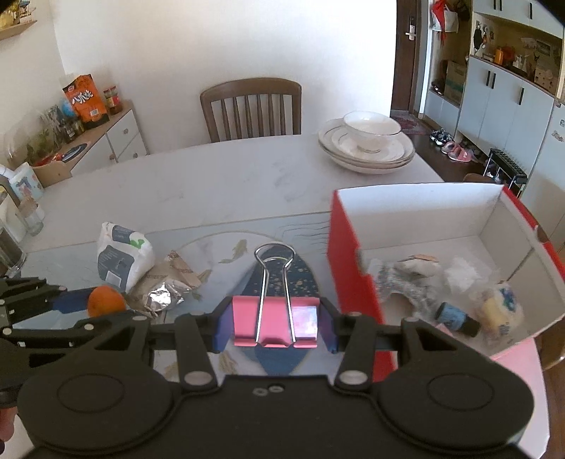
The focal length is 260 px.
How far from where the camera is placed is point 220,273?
32.9 cm

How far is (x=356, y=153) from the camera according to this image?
463 mm

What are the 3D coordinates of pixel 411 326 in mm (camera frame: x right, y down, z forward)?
(45, 29, 79)

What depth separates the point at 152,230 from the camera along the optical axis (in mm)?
395

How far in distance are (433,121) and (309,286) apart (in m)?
2.819

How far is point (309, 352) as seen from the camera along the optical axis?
254 millimetres

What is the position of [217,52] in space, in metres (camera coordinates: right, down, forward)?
(-0.259, -0.788, 0.868)

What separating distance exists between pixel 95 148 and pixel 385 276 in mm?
954

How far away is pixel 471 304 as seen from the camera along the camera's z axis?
10.11 inches

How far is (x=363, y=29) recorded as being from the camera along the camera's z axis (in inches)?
32.17

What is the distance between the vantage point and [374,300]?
178 mm

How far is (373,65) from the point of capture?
94.6cm

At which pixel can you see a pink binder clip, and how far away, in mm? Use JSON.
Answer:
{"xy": [275, 323], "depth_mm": 121}

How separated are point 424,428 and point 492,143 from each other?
2.349 meters

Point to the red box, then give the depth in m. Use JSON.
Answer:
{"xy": [344, 268], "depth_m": 0.256}

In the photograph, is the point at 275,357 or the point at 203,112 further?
the point at 203,112

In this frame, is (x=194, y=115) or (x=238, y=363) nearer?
(x=238, y=363)

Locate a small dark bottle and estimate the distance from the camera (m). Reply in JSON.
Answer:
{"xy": [456, 316], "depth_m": 0.236}

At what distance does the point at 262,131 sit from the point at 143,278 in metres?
1.001

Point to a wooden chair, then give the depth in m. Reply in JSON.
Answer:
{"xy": [253, 88], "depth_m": 0.959}

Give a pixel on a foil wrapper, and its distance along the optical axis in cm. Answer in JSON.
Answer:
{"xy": [164, 290], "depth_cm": 27.2}
